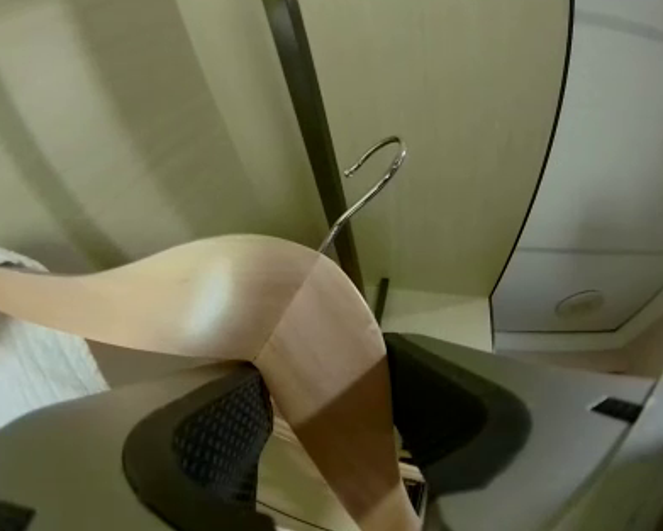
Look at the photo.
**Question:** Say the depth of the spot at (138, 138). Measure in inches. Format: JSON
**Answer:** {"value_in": 10.8}

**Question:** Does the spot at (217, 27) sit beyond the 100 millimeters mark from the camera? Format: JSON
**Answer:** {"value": true}

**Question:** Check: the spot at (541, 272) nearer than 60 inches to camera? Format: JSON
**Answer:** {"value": true}

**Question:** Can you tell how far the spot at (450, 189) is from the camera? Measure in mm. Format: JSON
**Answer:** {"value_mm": 412}

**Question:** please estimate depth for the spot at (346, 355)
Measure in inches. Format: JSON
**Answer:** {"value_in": 3.4}

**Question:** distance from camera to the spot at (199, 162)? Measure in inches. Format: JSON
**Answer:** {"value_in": 15.1}

